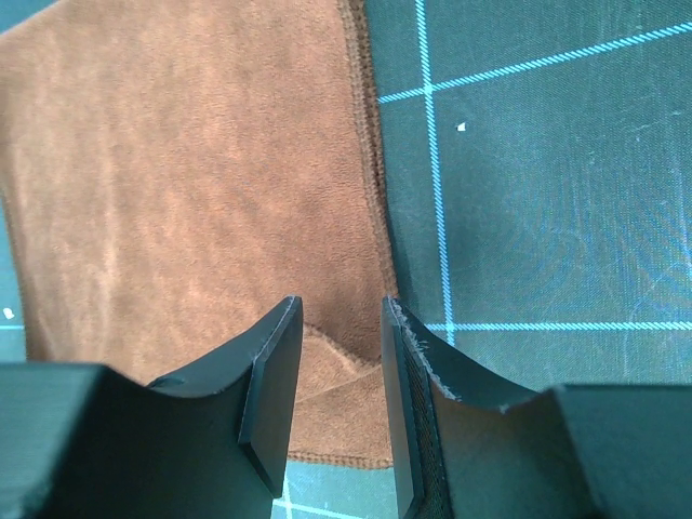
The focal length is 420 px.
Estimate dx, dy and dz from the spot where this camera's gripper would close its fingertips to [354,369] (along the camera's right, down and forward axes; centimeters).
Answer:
(0.6, 3.8, 6.7)

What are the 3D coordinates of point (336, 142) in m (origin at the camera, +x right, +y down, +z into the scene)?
(-0.005, -0.058, 0.210)

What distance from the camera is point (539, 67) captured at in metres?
0.170

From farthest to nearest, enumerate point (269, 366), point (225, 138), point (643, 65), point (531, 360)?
1. point (225, 138)
2. point (531, 360)
3. point (643, 65)
4. point (269, 366)

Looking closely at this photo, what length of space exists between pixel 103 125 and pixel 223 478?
0.285 meters

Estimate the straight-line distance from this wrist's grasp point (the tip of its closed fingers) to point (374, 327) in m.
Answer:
0.065

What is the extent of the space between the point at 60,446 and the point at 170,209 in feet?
0.828

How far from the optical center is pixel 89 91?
28.1 centimetres

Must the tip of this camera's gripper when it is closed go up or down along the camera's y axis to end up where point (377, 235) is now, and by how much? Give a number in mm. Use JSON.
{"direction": "up", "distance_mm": 30}

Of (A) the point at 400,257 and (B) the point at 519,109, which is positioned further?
(A) the point at 400,257

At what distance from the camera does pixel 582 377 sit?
0.177m

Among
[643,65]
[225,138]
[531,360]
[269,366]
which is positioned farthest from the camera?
[225,138]

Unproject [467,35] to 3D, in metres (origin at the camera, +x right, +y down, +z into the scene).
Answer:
(0.051, -0.096, 0.180)

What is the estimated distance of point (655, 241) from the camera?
0.161 meters

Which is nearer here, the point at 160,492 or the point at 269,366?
the point at 160,492

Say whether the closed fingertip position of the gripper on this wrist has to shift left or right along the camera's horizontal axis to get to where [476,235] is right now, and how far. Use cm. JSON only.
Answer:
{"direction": "right", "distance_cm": 6.0}

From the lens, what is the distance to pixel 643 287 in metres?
0.164

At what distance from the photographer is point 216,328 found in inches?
10.11

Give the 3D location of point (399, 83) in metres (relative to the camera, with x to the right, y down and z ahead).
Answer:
(0.024, -0.081, 0.195)

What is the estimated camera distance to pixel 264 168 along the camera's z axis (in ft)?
0.753

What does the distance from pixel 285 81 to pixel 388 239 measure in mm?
98

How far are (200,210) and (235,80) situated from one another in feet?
0.251

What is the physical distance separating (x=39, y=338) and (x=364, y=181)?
0.999 ft

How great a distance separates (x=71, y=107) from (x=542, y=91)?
0.977 ft

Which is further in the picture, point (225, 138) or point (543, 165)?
point (225, 138)

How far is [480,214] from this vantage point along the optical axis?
0.611 ft

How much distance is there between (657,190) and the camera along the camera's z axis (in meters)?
0.159
